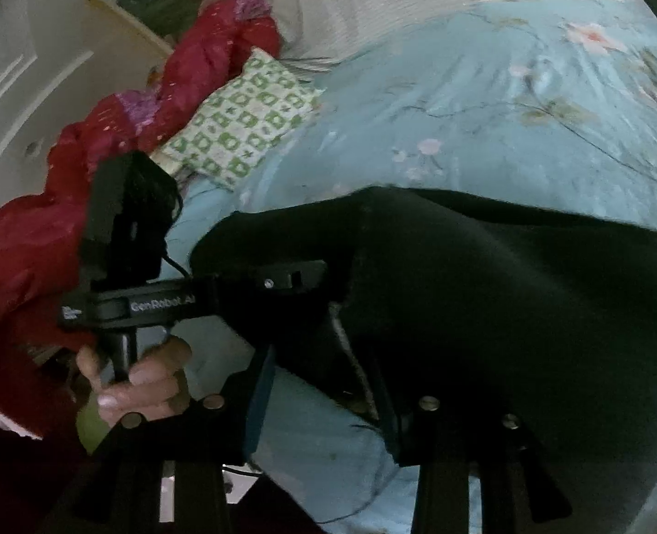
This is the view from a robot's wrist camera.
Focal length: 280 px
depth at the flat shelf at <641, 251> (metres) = Flat shelf not found
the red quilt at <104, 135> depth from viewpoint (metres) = 0.429
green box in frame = No
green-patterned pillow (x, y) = <244, 125>
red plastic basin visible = No
